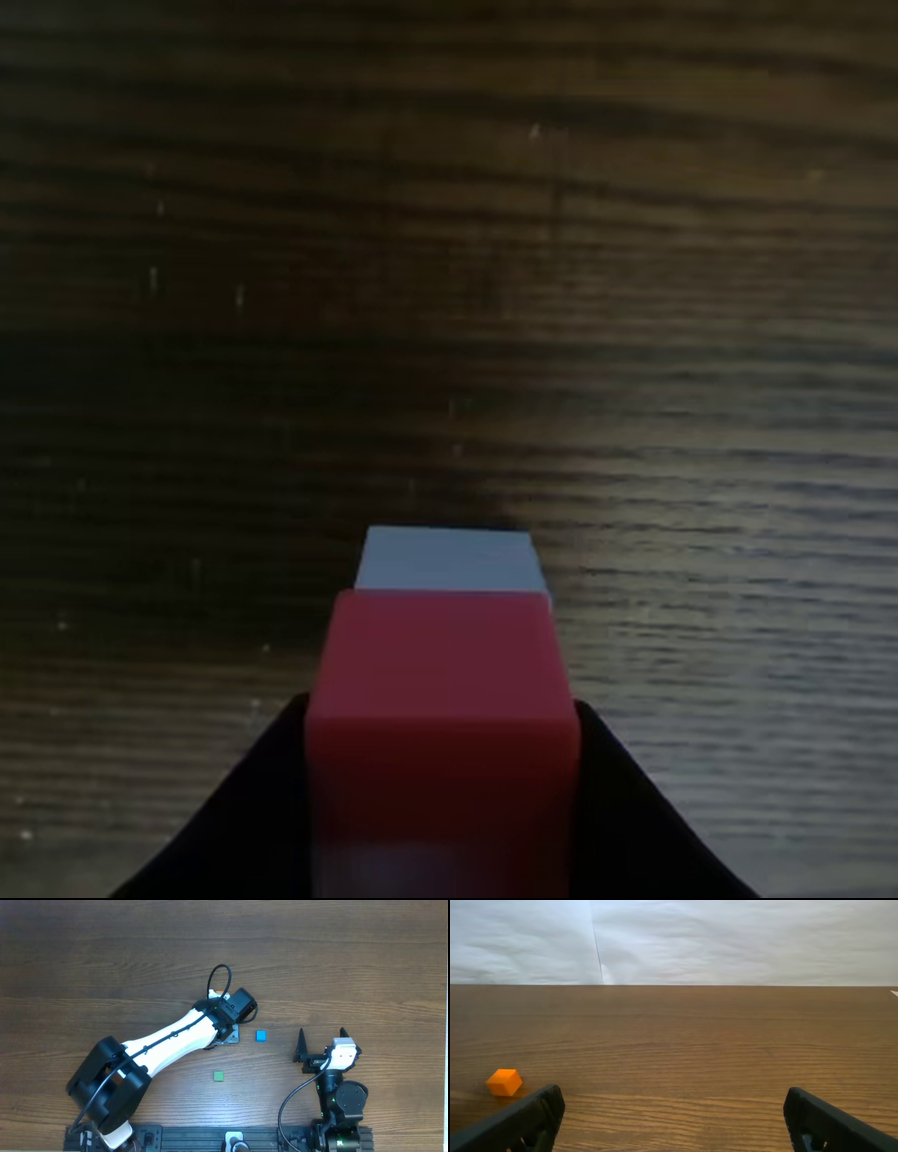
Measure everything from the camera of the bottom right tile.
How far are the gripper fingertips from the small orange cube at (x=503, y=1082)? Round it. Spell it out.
Twelve inches.

